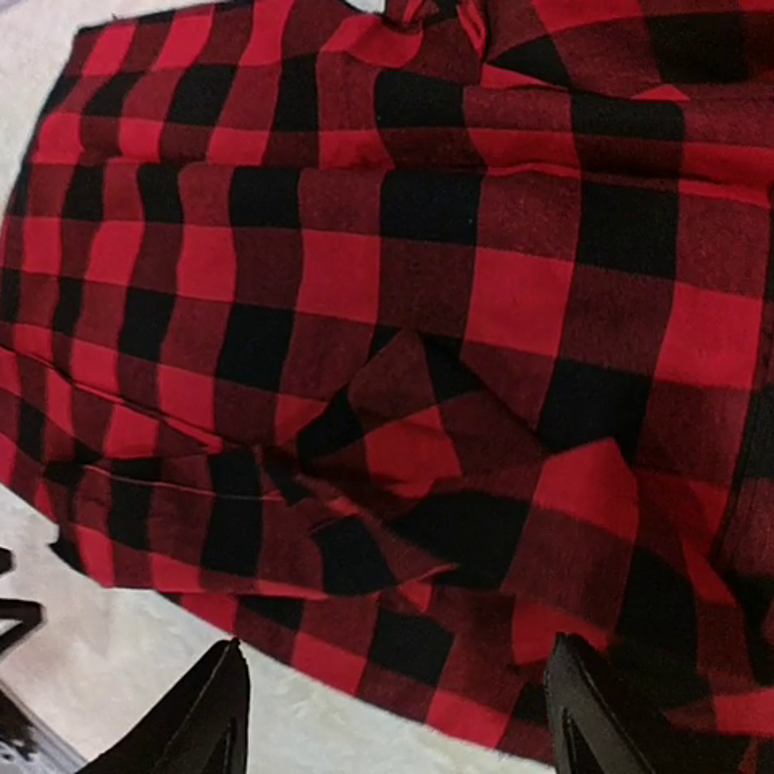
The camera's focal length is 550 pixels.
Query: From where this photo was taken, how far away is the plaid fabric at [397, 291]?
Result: Roughly 23.3 cm from the viewpoint.
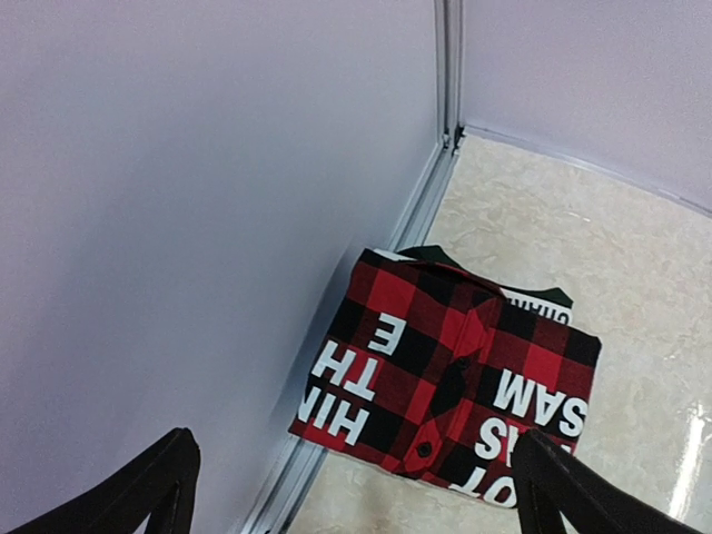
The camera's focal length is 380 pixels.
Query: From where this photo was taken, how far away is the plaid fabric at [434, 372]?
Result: Roughly 31.8 cm from the viewpoint.
